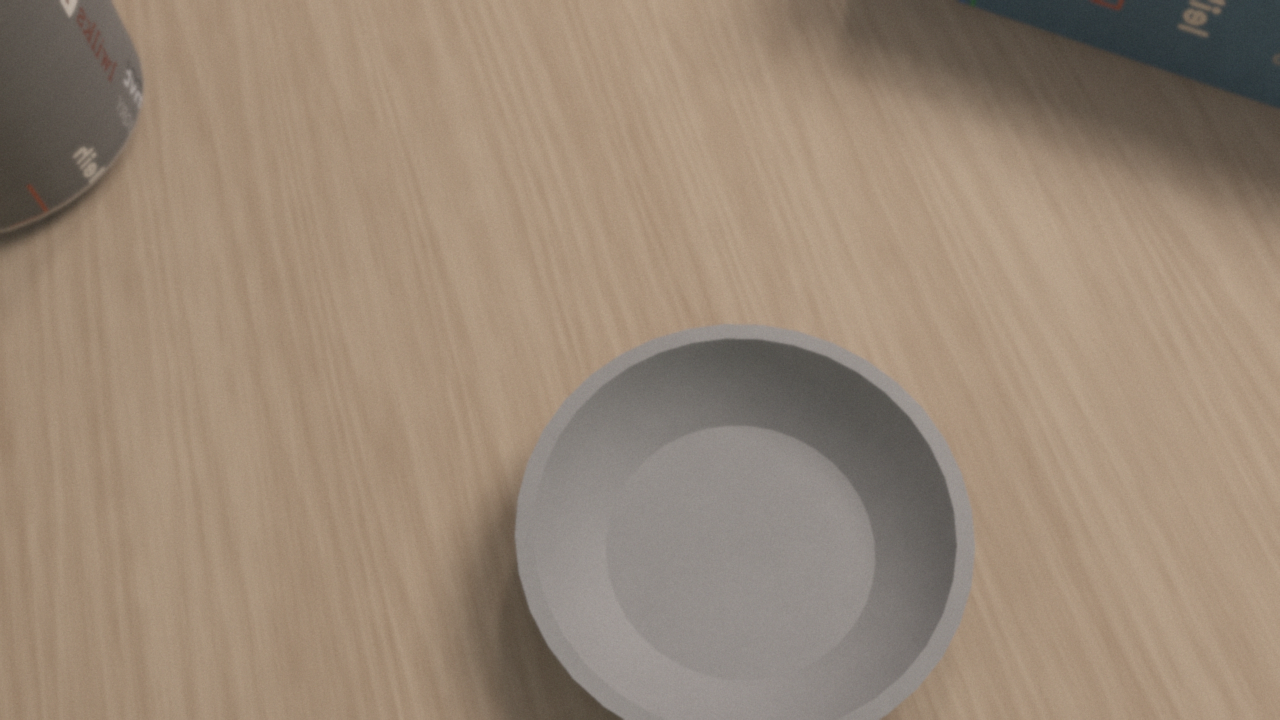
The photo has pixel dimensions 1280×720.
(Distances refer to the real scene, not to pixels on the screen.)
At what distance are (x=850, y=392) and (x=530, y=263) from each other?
0.07m

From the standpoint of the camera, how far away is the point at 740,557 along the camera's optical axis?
0.23 m

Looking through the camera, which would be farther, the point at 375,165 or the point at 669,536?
the point at 375,165

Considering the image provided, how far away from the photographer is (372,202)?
0.28 meters

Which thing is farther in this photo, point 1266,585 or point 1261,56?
point 1261,56

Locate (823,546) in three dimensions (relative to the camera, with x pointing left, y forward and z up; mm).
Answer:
(-32, 235, -33)

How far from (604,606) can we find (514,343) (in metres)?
0.06

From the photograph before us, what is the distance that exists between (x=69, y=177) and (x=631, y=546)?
5.32 inches

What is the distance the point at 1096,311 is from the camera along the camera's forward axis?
0.858 feet

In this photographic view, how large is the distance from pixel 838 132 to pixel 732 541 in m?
0.10

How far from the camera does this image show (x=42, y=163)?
0.852 ft

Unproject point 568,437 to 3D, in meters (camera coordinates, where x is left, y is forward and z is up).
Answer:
(0.012, 0.234, -0.014)

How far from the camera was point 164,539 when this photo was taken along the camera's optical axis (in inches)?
9.50

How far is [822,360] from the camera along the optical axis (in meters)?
0.24

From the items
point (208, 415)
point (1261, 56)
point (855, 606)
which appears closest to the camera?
point (855, 606)

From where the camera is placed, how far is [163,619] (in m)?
0.23

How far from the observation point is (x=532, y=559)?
222 mm
